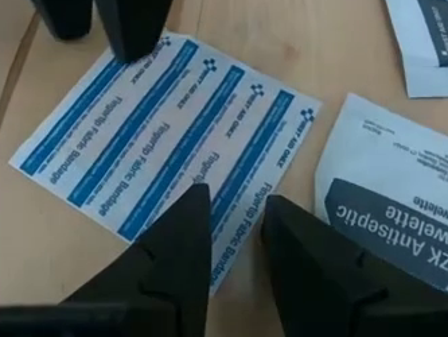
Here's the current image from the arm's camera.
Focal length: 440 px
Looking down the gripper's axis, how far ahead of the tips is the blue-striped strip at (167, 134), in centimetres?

2.1 cm

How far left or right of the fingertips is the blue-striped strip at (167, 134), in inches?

left by 0.8 in

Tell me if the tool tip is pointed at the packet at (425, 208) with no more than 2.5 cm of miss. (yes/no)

no

